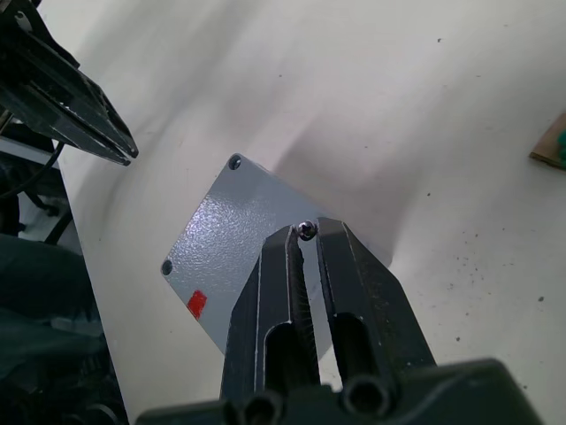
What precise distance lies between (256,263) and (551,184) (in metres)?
0.15

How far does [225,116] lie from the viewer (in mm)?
265

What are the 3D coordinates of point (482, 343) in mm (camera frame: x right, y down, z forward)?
(83, 55, 145)

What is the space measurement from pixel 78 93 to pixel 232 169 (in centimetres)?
7.9

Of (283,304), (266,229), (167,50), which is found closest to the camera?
(283,304)

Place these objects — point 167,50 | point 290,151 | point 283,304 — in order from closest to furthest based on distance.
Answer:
point 283,304 < point 290,151 < point 167,50

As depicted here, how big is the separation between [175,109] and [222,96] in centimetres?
4.9

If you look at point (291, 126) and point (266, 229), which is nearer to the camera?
point (266, 229)

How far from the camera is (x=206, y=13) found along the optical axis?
0.32 m

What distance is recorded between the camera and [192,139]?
0.27 meters

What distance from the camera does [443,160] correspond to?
17.6 centimetres

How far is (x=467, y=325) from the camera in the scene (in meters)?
0.15

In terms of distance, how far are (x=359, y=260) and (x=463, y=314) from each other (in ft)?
0.34

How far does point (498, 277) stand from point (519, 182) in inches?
1.78

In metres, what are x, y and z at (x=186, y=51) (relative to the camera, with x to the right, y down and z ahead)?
(-0.091, -0.147, 0.315)

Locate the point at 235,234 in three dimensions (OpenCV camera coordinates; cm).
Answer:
(-2.1, 1.0, 14.9)

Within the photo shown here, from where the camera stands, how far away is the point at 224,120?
0.865 ft

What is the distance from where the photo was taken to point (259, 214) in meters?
0.15

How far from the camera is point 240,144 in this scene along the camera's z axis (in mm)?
246

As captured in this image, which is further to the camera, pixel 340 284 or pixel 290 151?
pixel 290 151

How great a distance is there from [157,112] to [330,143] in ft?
0.58

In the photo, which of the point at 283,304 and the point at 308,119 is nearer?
the point at 283,304

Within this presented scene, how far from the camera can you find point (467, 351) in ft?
0.48
